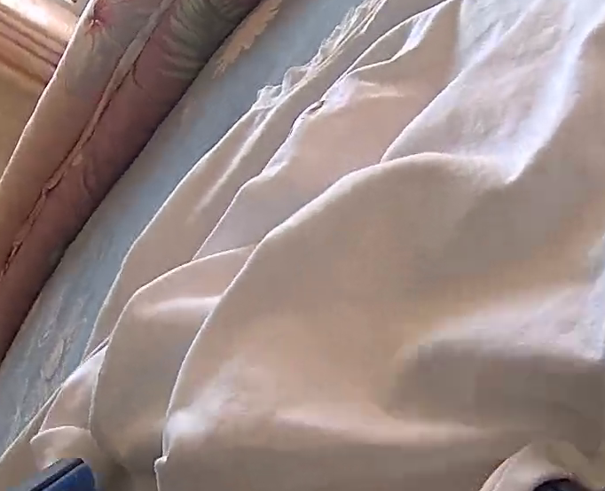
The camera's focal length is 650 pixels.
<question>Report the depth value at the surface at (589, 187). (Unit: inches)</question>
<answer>6.1 in</answer>
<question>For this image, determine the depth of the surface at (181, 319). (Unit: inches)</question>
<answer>8.7 in</answer>
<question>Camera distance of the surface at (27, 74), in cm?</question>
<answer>256.1 cm</answer>
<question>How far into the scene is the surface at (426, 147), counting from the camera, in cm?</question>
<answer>21.7 cm</answer>
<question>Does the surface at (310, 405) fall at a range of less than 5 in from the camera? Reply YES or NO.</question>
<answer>NO</answer>
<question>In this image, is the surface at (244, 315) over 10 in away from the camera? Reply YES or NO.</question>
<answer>NO</answer>
